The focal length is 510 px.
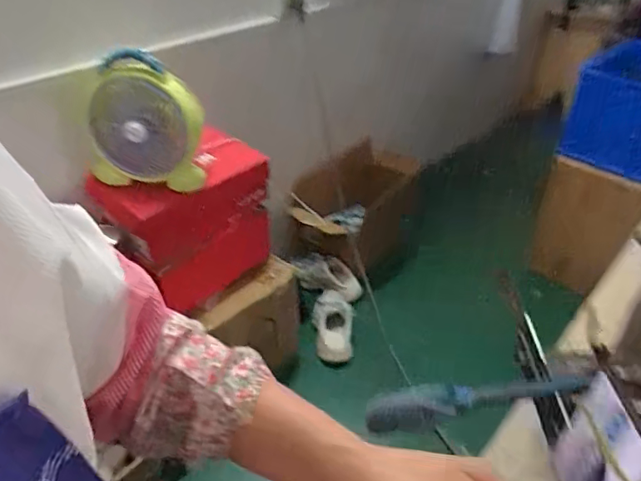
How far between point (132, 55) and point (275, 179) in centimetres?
74.7

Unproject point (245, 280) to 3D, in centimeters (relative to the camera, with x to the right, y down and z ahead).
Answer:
(-17.5, 9.3, 120.8)

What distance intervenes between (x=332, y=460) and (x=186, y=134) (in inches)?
31.41

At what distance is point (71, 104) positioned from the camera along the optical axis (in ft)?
3.228

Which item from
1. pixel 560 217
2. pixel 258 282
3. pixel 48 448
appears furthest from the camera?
pixel 560 217

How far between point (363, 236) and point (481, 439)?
1201 mm

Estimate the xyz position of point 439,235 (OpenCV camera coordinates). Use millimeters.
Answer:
(339, -13, 1470)

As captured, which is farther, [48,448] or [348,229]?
[348,229]

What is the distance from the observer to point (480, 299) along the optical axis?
1526mm

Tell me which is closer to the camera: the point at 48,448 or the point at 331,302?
the point at 48,448

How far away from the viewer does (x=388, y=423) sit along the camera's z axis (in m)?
0.371

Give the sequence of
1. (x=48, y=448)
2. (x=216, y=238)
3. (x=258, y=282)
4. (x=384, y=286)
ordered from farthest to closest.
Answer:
1. (x=384, y=286)
2. (x=258, y=282)
3. (x=216, y=238)
4. (x=48, y=448)

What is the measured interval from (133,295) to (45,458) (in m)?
0.132

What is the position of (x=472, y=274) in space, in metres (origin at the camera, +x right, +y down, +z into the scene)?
(0.444, 0.099, 1.501)

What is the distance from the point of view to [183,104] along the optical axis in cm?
95.9

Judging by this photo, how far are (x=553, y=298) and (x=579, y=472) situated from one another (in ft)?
4.066

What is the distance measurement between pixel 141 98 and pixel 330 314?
0.722 m

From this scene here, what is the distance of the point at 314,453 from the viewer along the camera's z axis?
32.0 centimetres

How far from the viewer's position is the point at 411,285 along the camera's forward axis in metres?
1.573

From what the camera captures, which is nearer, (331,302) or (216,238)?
(216,238)

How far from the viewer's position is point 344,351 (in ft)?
4.429

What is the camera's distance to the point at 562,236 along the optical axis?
4.488ft

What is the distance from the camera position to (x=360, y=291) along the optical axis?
5.356ft
